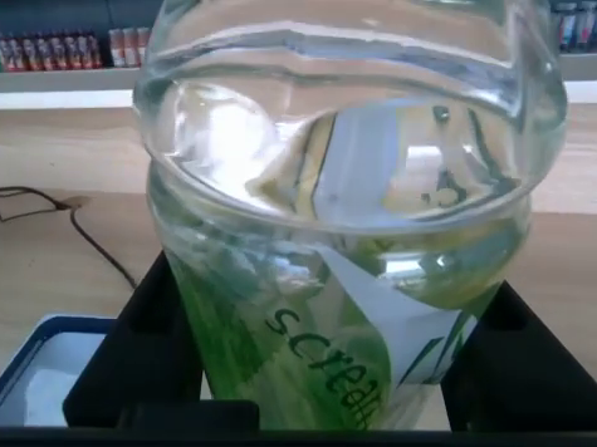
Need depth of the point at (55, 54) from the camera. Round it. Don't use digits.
One hundred seventy-nine centimetres.
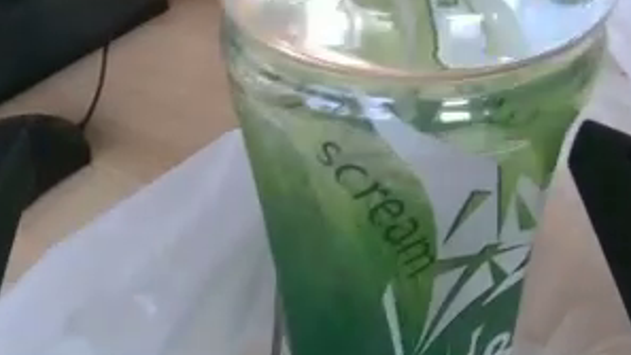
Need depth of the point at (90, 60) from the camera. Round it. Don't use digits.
Thirty-six centimetres.
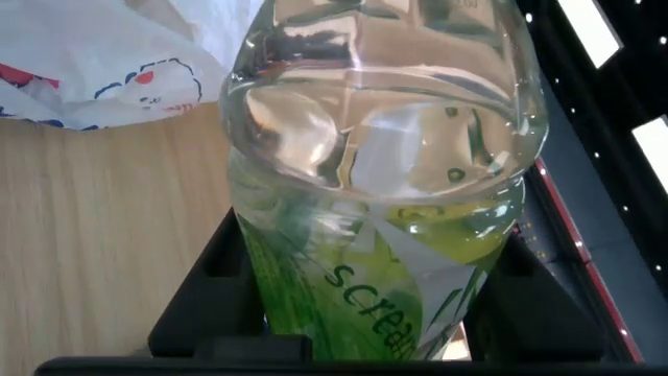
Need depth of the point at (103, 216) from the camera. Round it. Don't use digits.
Eighteen centimetres.
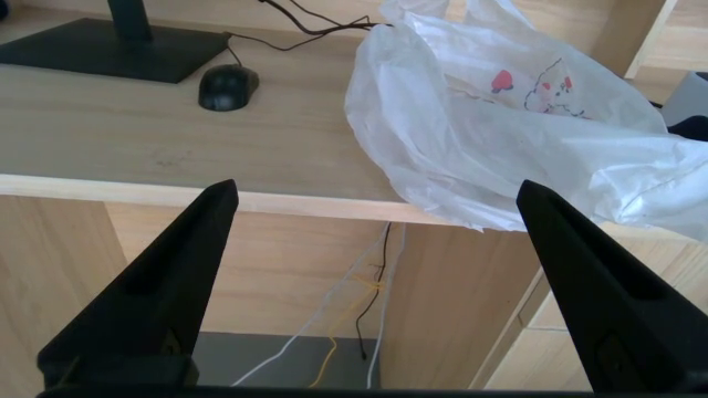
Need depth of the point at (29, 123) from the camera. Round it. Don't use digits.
Thirty-one centimetres.
